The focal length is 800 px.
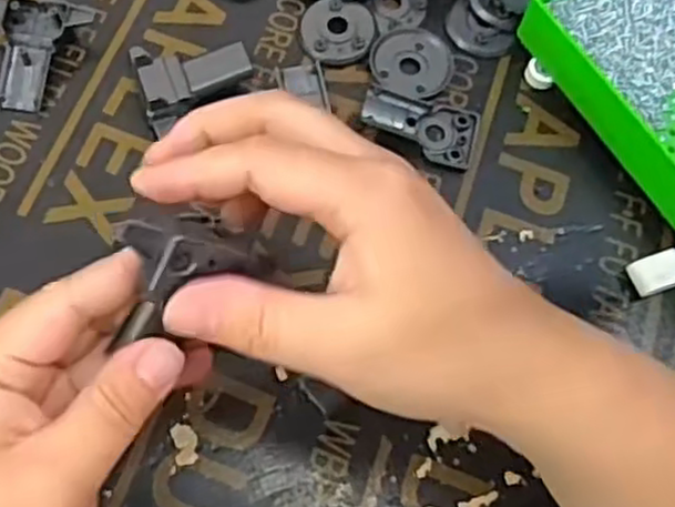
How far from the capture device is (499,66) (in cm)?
43.6

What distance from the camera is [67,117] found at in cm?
39.2

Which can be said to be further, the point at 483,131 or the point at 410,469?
the point at 483,131

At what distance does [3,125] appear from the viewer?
0.39 metres

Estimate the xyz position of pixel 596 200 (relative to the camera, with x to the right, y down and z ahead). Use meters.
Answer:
(0.128, -0.027, 0.415)

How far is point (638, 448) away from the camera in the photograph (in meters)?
0.28

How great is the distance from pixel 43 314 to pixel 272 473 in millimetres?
143

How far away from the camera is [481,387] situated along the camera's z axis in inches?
10.36

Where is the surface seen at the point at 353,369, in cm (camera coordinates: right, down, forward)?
(0.4, 3.5, 25.0)

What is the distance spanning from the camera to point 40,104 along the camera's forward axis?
39.1 centimetres

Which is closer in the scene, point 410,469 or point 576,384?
point 576,384

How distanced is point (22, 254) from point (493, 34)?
27.3 cm

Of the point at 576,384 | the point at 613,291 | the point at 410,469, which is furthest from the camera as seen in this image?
the point at 613,291

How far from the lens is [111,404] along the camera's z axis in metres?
0.25

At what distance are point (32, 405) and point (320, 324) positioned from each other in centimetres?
9.5

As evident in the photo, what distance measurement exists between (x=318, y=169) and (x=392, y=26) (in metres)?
0.21

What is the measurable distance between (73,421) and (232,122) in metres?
0.11

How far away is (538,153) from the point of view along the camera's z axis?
41.9cm

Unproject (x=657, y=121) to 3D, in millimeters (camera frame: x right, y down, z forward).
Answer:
(159, -67, 418)

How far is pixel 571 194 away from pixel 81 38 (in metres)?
0.27

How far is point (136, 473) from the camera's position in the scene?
339 millimetres

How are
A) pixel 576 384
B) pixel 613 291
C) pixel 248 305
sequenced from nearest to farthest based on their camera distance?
pixel 248 305 → pixel 576 384 → pixel 613 291

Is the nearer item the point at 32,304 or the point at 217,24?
the point at 32,304
